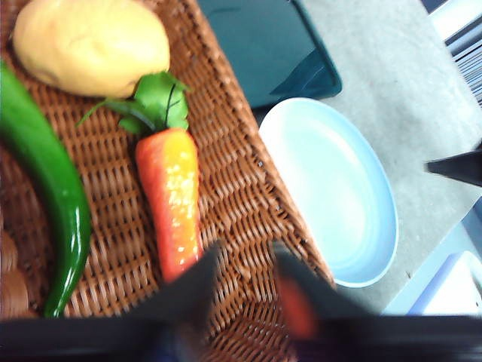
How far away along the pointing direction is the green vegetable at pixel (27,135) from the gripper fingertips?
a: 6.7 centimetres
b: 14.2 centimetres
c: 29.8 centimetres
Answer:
a
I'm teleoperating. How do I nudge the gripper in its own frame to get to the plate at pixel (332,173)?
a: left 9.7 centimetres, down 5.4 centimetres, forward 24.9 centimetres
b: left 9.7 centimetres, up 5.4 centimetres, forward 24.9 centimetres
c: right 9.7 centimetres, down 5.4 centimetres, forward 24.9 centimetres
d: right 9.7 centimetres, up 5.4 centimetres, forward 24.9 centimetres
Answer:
c
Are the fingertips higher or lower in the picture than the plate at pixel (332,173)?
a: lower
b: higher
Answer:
a
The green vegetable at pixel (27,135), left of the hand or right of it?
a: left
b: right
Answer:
a
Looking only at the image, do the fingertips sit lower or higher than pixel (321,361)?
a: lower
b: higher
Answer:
b
